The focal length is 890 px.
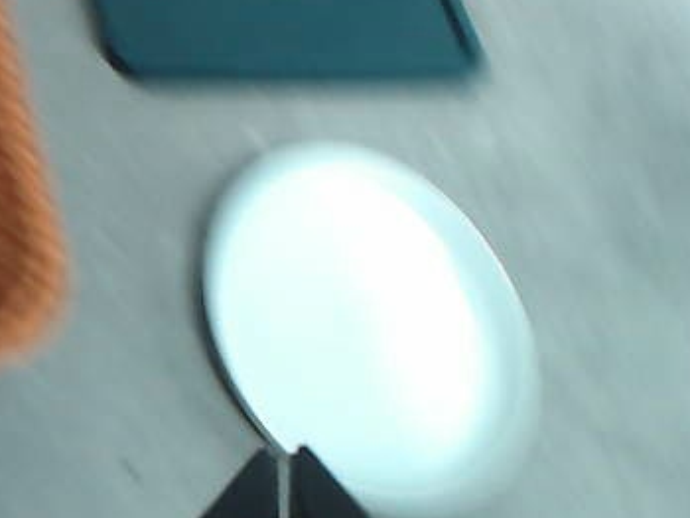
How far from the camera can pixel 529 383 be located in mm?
482

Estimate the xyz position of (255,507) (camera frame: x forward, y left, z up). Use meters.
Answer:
(0.102, 0.010, -0.029)

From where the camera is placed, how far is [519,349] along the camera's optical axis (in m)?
0.489

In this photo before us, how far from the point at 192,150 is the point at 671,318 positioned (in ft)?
1.120

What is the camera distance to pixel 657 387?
0.563 m

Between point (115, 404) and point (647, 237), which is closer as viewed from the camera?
point (115, 404)

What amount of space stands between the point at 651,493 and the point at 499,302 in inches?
5.53

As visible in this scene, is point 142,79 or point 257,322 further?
point 142,79

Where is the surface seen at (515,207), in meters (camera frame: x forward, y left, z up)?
(0.564, -0.105, 0.032)

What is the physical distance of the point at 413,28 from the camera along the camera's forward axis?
581mm

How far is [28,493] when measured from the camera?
330mm

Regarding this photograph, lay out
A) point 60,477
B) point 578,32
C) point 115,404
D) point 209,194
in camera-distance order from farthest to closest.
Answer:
point 578,32 > point 209,194 > point 115,404 > point 60,477

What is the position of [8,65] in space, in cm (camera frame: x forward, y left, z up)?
(33.1, 12.7, 7.3)

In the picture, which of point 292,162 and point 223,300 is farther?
point 292,162

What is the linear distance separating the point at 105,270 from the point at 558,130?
35.8cm

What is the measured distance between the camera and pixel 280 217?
451mm

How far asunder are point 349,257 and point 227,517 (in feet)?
1.207

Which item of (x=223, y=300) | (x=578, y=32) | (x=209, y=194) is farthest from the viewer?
(x=578, y=32)

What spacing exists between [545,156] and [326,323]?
0.784ft

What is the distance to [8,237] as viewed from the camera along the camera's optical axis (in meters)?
0.313

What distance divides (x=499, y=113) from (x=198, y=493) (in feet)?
1.118

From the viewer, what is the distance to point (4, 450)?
13.08 inches

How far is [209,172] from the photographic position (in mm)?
444
